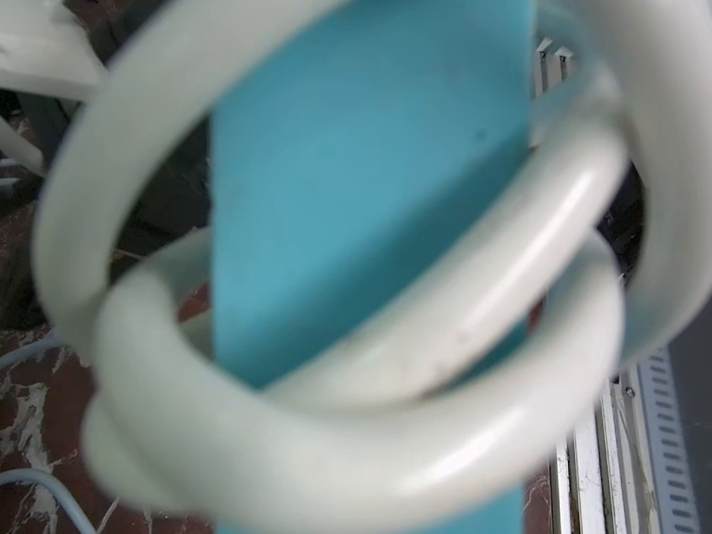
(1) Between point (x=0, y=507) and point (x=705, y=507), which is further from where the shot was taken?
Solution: Point (x=705, y=507) is farther.
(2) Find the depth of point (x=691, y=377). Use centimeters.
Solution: Roughly 45.0 cm.
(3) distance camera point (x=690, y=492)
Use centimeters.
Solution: About 40.2 cm.
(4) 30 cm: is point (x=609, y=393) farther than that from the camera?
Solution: Yep.
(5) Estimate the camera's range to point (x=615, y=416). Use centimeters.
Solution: Point (x=615, y=416) sits about 42.4 cm away.
